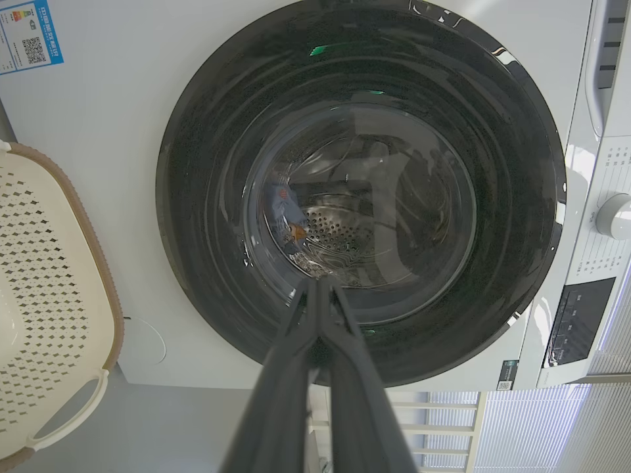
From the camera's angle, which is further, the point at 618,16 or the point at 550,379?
the point at 550,379

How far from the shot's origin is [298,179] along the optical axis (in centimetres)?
43.2

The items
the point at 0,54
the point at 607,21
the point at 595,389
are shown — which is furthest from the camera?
the point at 595,389

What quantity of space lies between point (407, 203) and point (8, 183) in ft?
1.50

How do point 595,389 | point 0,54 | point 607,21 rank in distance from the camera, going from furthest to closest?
point 595,389, point 0,54, point 607,21

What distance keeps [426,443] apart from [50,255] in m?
1.66

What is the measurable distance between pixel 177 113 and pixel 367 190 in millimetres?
237

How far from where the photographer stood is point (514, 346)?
428mm

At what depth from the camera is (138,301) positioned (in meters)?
0.49

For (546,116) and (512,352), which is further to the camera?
(512,352)

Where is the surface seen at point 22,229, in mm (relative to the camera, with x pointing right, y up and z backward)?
(-349, 8, -379)

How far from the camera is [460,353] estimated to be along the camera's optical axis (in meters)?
0.40

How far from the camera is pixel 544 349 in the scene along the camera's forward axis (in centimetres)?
42.8

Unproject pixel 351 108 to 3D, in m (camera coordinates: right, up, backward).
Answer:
(0.039, 0.139, -0.342)

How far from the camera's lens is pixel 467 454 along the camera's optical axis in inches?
56.21

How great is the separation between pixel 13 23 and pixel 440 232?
56.5 cm

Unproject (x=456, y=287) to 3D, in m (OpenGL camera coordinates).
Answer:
(0.175, -0.064, -0.393)

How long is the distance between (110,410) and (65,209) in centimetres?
39.5

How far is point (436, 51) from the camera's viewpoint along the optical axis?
273 millimetres

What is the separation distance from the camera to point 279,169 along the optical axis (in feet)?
1.36

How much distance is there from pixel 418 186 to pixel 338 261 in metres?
0.15

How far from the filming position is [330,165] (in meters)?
0.41
